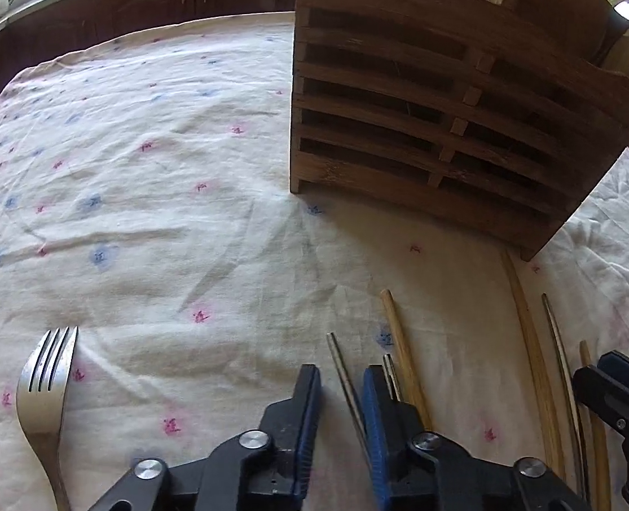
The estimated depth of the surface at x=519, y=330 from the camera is 14.1 centimeters.
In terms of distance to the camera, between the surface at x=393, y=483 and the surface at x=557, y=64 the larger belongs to the surface at x=557, y=64.
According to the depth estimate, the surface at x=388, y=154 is 14.6 centimeters from the camera.
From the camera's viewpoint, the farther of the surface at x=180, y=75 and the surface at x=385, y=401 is the surface at x=180, y=75.
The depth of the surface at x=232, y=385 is 11.9 centimeters.
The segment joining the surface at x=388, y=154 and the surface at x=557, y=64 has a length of 8.2 centimeters.
